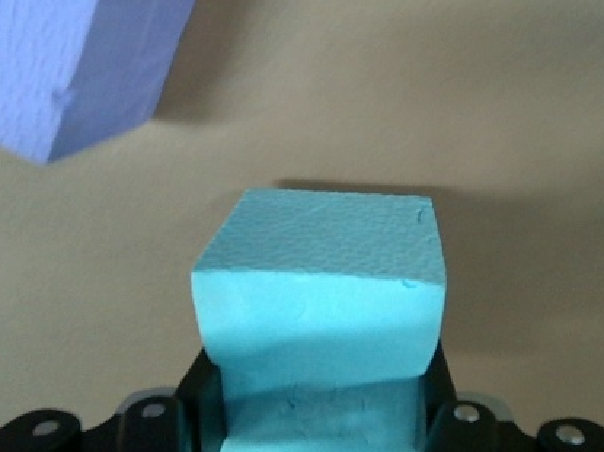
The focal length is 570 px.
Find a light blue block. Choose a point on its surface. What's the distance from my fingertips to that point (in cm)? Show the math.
Where the fingertips would meet: at (324, 380), depth ≈ 16.4 cm
Light blue block: at (320, 285), depth ≈ 12.6 cm
Ahead = object depth − fingertip depth = 12.6 − 16.4 = -3.8 cm
Right of the fingertips ≈ 0.2 cm
Down from the fingertips ≈ -3.6 cm
Total distance = √(ahead² + right² + down²) = √((-3.8)² + 0.2² + (-3.6)²) = 5.2 cm
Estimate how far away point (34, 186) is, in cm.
20.3
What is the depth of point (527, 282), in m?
0.200
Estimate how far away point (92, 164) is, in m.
0.200
